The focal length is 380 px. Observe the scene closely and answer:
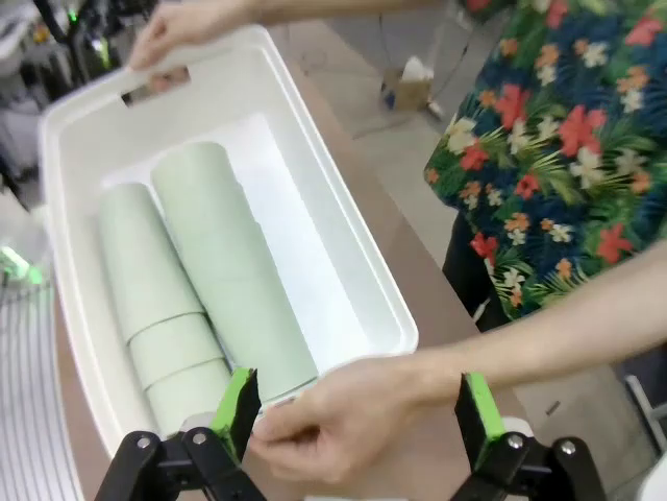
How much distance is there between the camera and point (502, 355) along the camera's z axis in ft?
0.762

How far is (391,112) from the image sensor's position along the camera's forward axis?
2.085m

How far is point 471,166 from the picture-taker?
51.6 cm

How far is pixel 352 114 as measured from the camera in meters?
2.092

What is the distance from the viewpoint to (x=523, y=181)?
1.417ft

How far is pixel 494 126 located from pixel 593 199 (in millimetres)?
171

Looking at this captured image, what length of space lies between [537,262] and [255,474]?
43.7cm

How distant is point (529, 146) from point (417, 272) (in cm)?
23.0

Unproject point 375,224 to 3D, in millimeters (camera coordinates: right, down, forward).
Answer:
(75, -57, 573)

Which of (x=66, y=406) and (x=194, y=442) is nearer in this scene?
(x=194, y=442)

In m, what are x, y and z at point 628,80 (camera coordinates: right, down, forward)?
(0.295, -0.177, 0.250)

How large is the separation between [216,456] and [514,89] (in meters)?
0.486

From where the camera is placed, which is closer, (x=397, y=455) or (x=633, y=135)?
(x=633, y=135)

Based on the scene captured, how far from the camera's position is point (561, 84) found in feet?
1.081

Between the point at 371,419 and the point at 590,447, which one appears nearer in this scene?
the point at 371,419

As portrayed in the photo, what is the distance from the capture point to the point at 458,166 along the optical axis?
1.785 feet

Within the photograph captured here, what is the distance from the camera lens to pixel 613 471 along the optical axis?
0.976m

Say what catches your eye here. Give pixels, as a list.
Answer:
- basket (349, 282)
